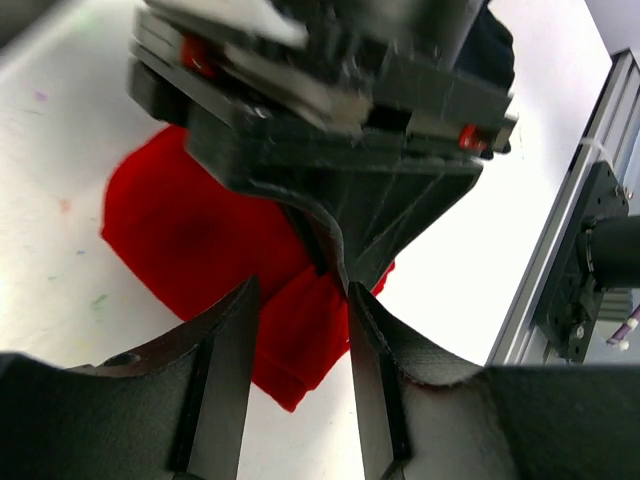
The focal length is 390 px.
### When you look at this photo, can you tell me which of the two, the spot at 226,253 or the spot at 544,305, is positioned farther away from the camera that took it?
spot at 544,305

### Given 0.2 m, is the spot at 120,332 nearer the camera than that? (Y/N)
Y

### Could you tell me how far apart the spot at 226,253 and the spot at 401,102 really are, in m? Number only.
0.11

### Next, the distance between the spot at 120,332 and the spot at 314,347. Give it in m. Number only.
0.08

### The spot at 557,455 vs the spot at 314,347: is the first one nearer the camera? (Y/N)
Y

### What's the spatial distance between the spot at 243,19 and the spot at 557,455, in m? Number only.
0.07

